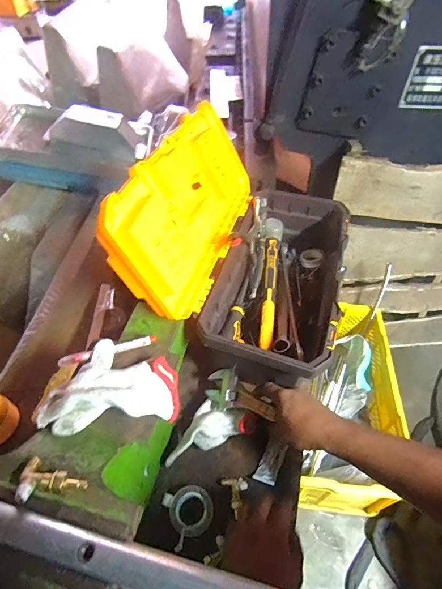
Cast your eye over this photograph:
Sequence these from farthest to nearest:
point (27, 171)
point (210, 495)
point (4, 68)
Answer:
1. point (4, 68)
2. point (27, 171)
3. point (210, 495)

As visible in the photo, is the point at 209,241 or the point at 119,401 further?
the point at 209,241

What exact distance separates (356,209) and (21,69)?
2.279m

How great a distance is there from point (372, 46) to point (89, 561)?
111.2 cm

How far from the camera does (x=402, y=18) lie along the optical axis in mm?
789

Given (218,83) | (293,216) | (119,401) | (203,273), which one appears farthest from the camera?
(218,83)

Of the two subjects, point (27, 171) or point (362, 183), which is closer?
point (362, 183)

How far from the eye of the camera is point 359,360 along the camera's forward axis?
48.70 inches

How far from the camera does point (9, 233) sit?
1.228 metres

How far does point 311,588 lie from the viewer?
101.7 centimetres

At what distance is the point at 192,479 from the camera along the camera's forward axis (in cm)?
54.0

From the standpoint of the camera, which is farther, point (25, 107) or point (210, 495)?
point (25, 107)

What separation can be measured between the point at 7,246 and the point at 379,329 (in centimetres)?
139.8

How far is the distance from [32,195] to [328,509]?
1575 millimetres

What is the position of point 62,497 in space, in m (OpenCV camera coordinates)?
(-0.149, 0.191, 0.329)

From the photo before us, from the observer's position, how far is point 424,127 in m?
1.078

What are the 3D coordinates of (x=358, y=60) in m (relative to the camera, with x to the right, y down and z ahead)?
(0.349, -0.591, 0.885)

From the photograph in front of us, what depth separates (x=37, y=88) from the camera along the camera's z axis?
226.9cm

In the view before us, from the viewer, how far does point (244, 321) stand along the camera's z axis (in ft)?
2.393

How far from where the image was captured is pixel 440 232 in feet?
4.058

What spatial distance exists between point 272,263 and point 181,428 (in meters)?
0.374

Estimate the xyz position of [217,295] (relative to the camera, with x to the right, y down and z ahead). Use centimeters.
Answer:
(-0.5, 0.2, 61.2)

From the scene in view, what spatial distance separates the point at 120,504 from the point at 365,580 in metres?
1.100
